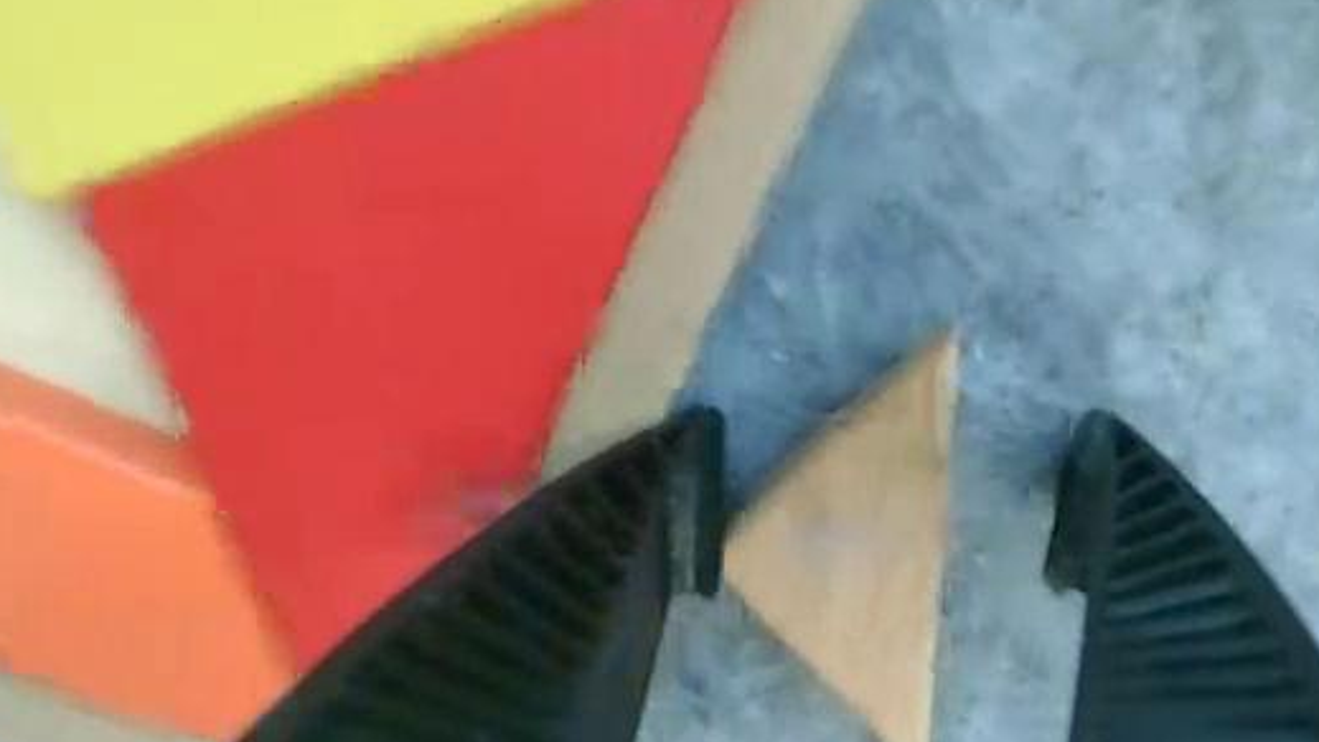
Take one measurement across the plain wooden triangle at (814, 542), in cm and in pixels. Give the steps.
Physical span ≈ 2.2 cm
Edges: (731, 536), (946, 554)
Apparent span = sqrt((946 - 731)^2 + (554 - 536)^2) = 216 px
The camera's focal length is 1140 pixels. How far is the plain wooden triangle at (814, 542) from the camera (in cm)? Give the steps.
Distance from the camera = focal length * physical span / apparent span = 1140 * 2.2 / 216 = 11.6 cm
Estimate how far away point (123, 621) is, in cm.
11.3
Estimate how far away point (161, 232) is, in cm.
10.5
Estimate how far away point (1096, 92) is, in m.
0.12
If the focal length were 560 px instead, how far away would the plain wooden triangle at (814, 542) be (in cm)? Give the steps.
Distance from the camera = focal length * physical span / apparent span = 560 * 2.2 / 216 = 5.7 cm
